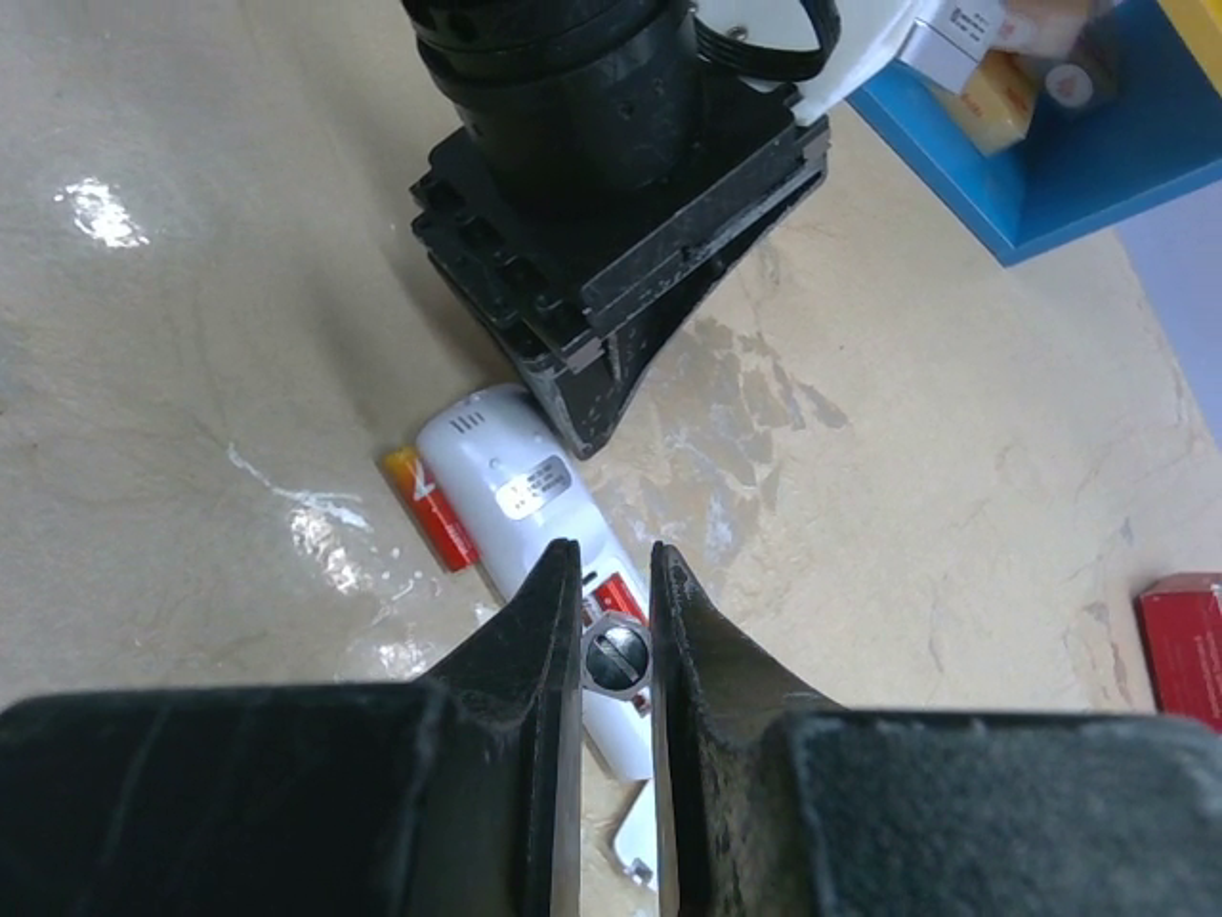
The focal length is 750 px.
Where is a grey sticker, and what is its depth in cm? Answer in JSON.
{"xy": [524, 495], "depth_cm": 24.7}
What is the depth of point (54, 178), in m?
0.205
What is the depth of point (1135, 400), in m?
0.524
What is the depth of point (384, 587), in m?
0.233
